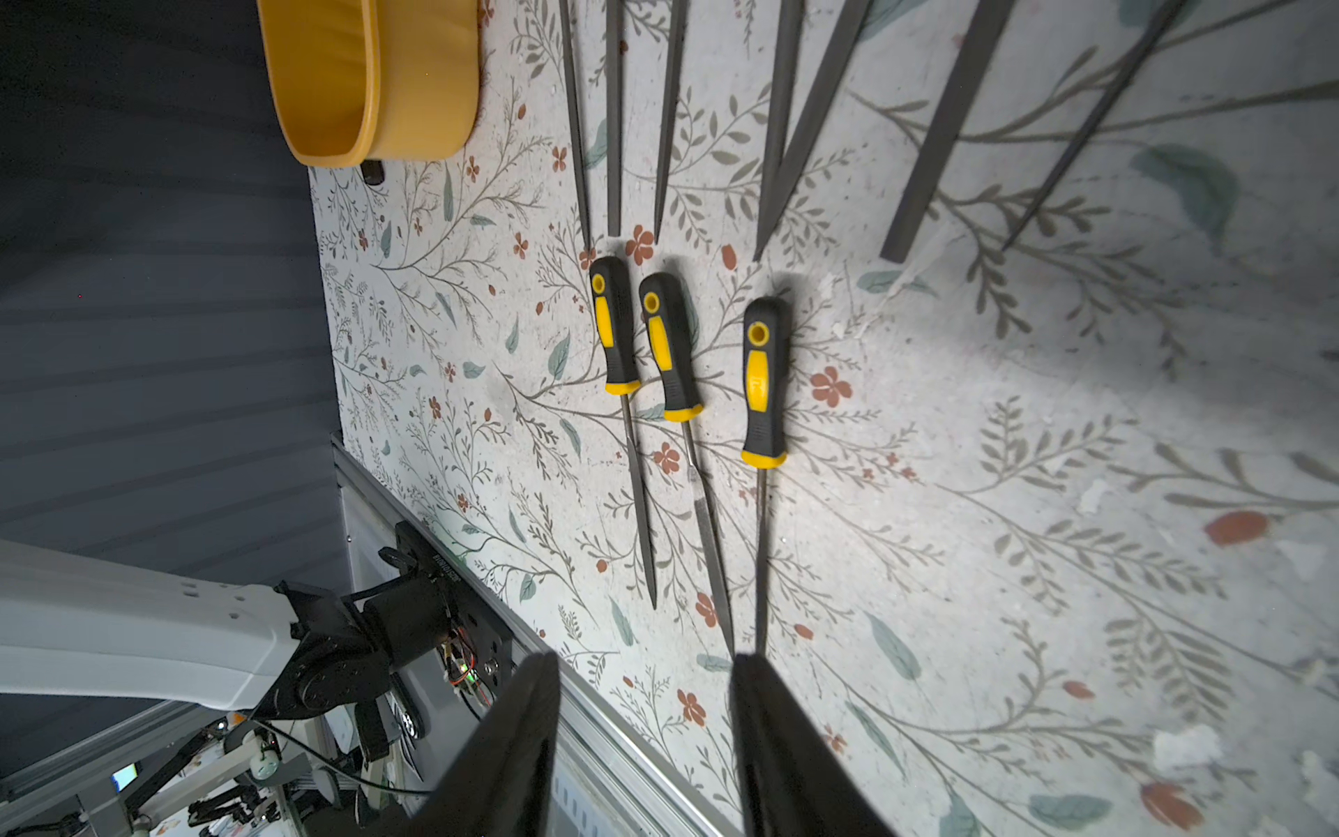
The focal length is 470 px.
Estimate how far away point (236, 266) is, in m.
0.49
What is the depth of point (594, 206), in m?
0.23
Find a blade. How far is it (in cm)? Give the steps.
Location: (634, 463)
Endpoints: (626, 395), (653, 608)
Size in pixels = √((653 - 626)² + (608 - 395)²) = 215 px
Actual size ≈ 11.3 cm
Depth = focal length × actual size / size in pixels = 470 × 11.3 / 215 = 24.7 cm
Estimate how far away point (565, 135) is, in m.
0.24
